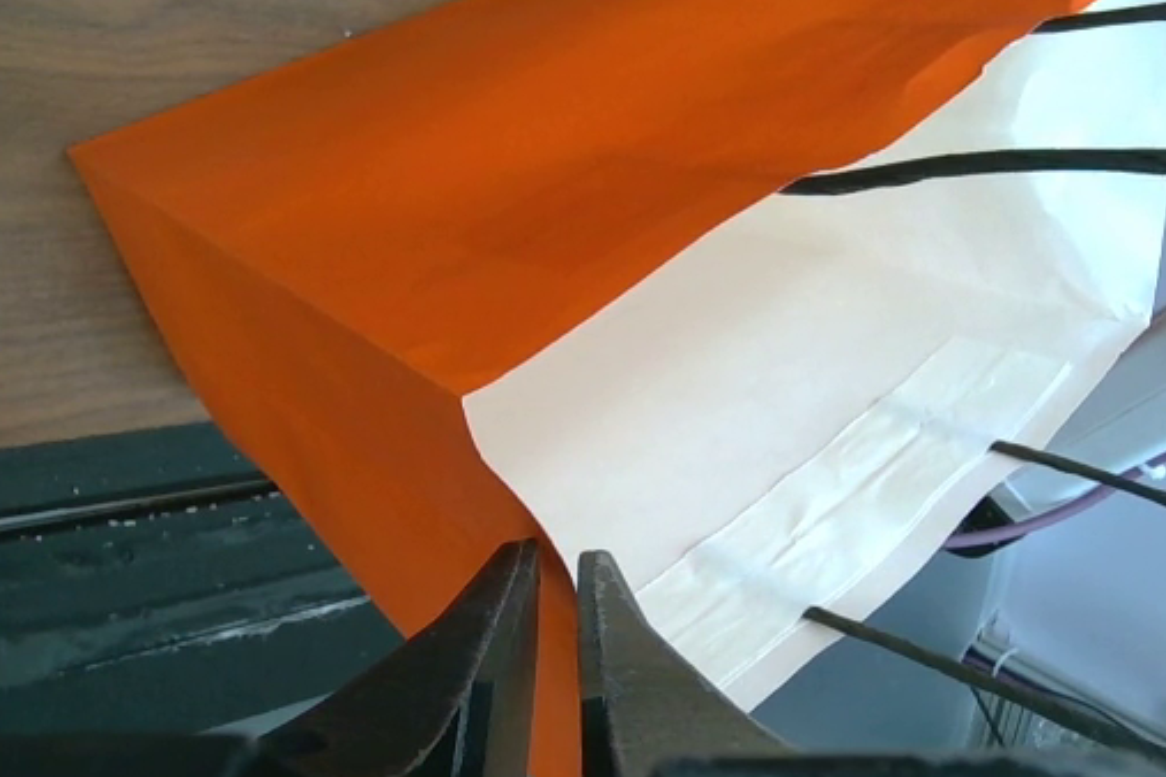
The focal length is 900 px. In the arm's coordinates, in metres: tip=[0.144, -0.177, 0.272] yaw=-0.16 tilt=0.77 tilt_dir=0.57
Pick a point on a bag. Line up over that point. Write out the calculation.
Bag: at (481, 270)
Where the gripper would land: (178, 283)
Error right in the picture ≈ 0.006 m
Error up in the picture ≈ 0.042 m
Picture right, in the arm's axes = (cos(yaw), sin(yaw)) = (cos(-0.16), sin(-0.16)) = (0.987, -0.159)
Picture up, in the arm's axes = (-sin(yaw), cos(yaw)) = (0.159, 0.987)
Move = error right · picture right + error up · picture up = 0.006 · (0.987, -0.159) + 0.042 · (0.159, 0.987) = (0.013, 0.041) m
Target = tip + move = (0.144, -0.177) + (0.013, 0.041) = (0.157, -0.136) m
Length of the move = √(0.013² + 0.041²) = 0.043 m
Lined up before the move (within 0.02 m)? 0.043 ≥ 0.02, so no
